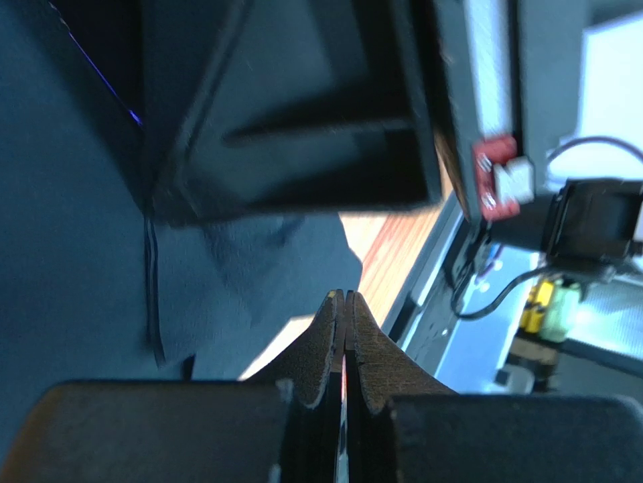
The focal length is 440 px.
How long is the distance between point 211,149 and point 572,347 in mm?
4537

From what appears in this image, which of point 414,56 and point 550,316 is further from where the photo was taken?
point 550,316

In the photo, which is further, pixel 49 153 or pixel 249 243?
pixel 249 243

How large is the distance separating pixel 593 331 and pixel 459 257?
420.7cm

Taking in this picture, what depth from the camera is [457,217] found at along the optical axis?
381mm

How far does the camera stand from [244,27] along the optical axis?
86mm

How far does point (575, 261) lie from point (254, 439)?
40.1 centimetres

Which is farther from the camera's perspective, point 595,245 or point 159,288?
point 595,245

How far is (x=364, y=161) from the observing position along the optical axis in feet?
0.354

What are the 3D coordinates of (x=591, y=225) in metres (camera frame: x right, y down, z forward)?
(0.226, -0.013, 0.350)

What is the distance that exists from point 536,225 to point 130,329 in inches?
14.26

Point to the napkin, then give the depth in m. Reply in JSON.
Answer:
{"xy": [13, 253], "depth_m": 0.106}

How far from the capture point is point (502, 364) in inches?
32.72

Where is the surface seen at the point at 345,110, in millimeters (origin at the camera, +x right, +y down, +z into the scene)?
(6, -30, 98)

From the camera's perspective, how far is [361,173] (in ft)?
0.362

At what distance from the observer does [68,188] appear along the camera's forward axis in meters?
0.112

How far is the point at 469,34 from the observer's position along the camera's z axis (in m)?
0.066

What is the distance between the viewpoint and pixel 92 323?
0.126 m
